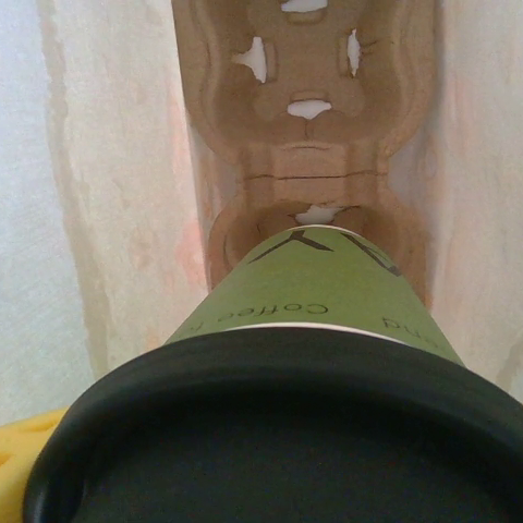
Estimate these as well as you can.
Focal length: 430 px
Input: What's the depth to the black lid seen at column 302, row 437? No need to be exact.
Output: 2in
